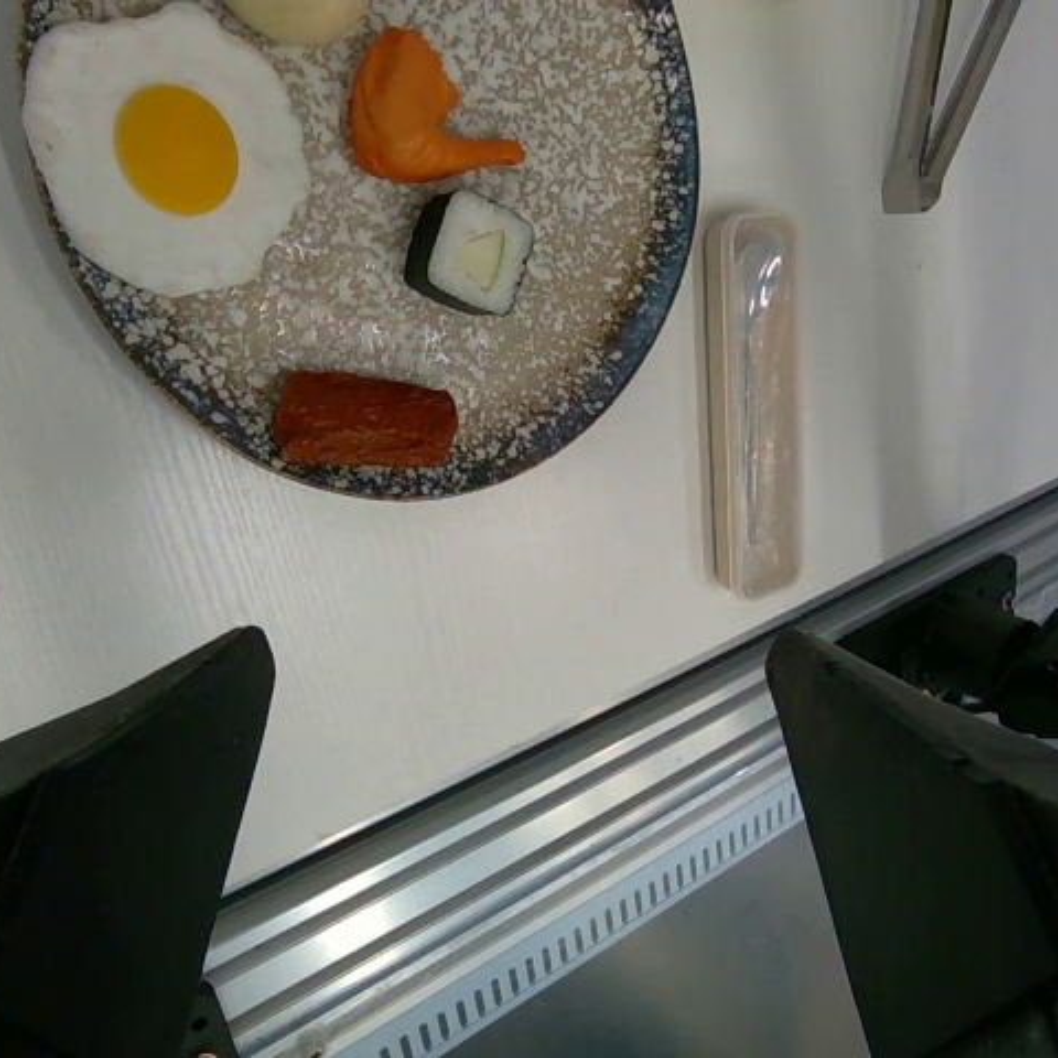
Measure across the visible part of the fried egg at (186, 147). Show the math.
True size ~ 8.9 cm
Opposite edges: (40, 176), (300, 126)
Apparent size = sqrt((300 - 40)**2 + (176 - 126)**2) = 265 px
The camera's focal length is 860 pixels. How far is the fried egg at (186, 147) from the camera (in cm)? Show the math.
Distance = focal length * true size / apparent size = 860 * 8.9 / 265 = 28.9 cm
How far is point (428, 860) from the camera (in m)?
0.417
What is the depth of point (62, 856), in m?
0.082
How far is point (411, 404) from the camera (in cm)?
33.7
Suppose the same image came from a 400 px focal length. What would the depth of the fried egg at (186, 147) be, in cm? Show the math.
Distance = focal length * true size / apparent size = 400 * 8.9 / 265 = 13.4 cm
